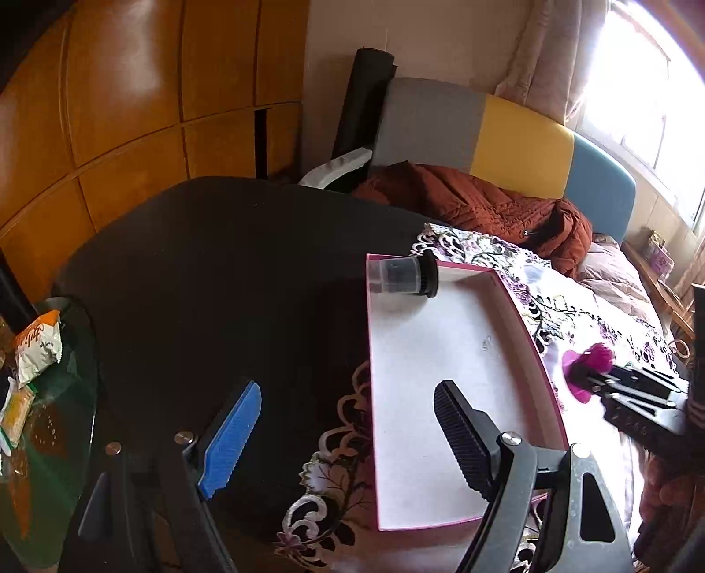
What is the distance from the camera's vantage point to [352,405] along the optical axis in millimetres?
229

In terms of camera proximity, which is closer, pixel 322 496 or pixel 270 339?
pixel 322 496

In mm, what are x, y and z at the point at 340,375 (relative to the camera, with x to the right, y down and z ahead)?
(-5, 64, 251)

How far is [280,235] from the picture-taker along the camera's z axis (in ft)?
1.369

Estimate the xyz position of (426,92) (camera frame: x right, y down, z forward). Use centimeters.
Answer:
(30.3, -80.9, 74.6)

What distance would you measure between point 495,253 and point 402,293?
0.236 meters

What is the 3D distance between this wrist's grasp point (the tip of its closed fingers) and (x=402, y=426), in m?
0.117

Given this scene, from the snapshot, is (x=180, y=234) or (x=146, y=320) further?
(x=180, y=234)

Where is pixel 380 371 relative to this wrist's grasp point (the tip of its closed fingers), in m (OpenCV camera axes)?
(0.032, 0.026, 0.121)

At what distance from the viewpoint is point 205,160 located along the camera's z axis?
30.38 inches

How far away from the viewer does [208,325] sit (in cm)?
28.0

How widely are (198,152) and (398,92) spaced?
2.529ft

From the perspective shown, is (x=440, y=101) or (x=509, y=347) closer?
(x=509, y=347)

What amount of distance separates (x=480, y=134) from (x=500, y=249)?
0.634 meters

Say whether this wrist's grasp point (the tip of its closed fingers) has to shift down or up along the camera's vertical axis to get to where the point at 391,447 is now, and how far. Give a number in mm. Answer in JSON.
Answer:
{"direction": "down", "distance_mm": 80}

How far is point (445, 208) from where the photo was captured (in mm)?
648

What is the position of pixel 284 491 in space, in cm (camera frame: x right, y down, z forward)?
(-4.7, 14.2, 17.1)

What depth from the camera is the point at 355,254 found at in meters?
0.392

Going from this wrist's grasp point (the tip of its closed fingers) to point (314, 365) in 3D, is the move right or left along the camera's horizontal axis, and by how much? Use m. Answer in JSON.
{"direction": "left", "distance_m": 0.030}

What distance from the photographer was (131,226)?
44.1cm

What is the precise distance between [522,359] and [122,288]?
55.9 cm

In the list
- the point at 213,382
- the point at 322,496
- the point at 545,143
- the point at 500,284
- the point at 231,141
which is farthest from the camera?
the point at 231,141

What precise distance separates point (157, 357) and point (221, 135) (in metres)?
0.917

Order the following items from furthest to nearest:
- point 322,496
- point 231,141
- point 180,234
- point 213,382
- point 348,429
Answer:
point 231,141
point 180,234
point 213,382
point 348,429
point 322,496

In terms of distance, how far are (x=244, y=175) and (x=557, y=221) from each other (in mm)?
1186

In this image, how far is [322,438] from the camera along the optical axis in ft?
0.670

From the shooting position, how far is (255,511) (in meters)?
0.156
